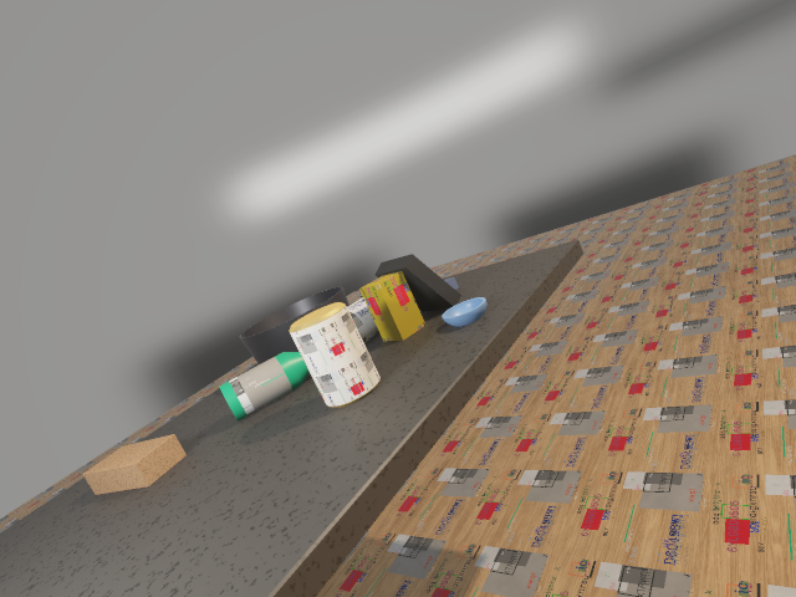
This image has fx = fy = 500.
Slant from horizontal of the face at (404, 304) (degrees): 90
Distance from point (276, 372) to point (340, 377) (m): 0.179
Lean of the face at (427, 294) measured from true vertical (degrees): 31
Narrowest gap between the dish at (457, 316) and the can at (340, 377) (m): 0.128
